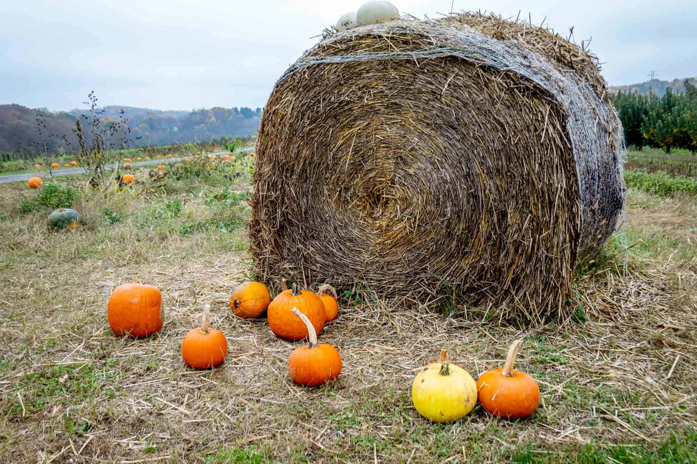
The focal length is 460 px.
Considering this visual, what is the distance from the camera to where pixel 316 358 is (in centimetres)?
269

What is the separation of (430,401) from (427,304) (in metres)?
1.51

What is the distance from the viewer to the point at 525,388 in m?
2.32

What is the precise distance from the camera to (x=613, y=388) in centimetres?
269

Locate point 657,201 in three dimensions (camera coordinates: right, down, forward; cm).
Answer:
(500, -49, 746)

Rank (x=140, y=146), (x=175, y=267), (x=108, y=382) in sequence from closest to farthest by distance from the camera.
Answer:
1. (x=108, y=382)
2. (x=175, y=267)
3. (x=140, y=146)

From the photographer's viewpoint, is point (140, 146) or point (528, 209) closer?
point (528, 209)

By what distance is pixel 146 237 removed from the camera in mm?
6137

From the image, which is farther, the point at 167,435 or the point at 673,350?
the point at 673,350

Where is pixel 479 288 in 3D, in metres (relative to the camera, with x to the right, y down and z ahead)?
(1.02, 0.44, 3.61)

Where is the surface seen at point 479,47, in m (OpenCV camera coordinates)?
(0.91, -1.28, 3.20)

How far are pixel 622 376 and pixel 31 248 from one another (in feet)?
20.3

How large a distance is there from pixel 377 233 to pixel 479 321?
3.53ft

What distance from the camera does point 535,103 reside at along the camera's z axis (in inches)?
120

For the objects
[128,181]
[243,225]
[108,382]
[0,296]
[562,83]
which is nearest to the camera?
[108,382]

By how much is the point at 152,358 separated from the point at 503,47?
3268 mm

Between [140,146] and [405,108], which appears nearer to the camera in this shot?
[405,108]

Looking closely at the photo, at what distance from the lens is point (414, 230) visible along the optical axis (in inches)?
147

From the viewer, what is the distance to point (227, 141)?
1670 cm

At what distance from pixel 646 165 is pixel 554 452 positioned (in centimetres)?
1158

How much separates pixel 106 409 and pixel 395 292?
2.27m

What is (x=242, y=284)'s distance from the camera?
447 centimetres

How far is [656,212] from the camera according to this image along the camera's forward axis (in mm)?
6930
